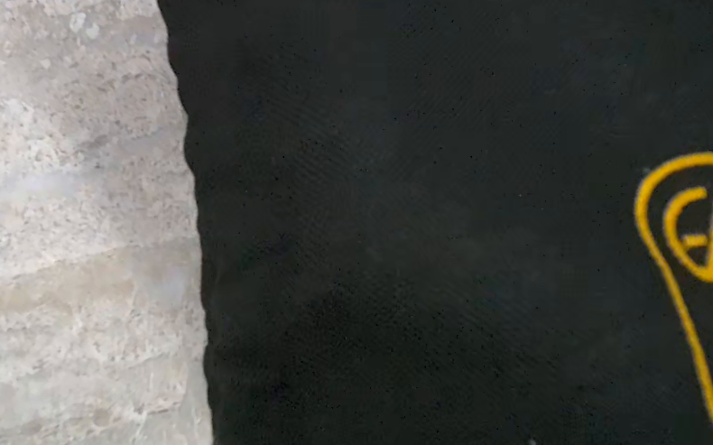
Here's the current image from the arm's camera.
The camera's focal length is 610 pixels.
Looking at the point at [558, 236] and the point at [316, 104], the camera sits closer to the point at [558, 236].
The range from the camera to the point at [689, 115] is 12.7 centimetres.
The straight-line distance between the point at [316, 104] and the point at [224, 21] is 3.9 centimetres.
